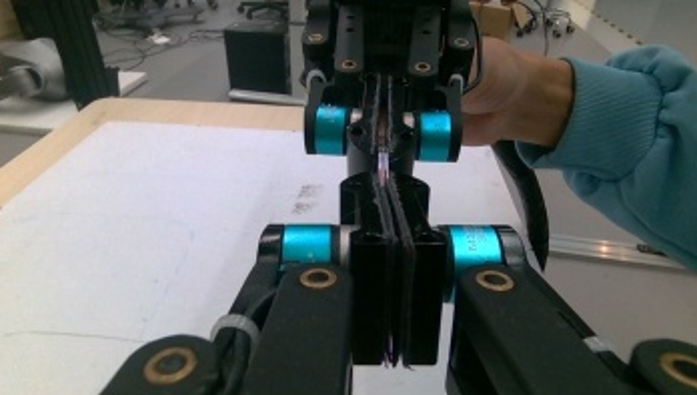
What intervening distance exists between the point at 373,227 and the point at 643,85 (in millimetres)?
248

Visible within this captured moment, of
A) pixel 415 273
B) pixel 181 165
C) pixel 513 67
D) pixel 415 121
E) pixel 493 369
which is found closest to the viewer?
pixel 493 369

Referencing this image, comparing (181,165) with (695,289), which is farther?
(695,289)

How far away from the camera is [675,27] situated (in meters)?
2.805

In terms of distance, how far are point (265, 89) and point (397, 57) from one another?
6.793 ft

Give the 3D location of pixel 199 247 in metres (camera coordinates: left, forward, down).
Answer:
(0.132, 0.381, 0.044)

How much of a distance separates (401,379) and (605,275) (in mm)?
1275

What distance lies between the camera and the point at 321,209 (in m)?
0.431

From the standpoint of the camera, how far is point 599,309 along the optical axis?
47.79 inches

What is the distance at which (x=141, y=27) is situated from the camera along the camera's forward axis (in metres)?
3.070

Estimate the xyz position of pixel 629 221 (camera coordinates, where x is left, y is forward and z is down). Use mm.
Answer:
(-183, 286, 16)

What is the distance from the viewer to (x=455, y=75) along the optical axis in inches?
6.48

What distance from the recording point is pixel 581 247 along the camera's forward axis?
141.3cm

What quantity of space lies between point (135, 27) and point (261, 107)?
9.966ft

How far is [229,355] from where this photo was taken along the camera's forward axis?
0.061 meters

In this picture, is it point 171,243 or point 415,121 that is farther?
point 171,243

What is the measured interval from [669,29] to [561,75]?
3.320 meters

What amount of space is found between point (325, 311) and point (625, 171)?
270mm

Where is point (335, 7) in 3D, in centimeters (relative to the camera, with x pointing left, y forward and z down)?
(0.5, 17.7, -7.8)

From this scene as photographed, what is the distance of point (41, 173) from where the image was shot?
1.613 ft

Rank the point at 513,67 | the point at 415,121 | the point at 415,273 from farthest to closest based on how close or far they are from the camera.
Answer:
the point at 513,67 → the point at 415,121 → the point at 415,273

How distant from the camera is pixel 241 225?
0.406 m

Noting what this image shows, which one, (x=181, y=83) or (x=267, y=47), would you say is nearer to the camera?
(x=267, y=47)
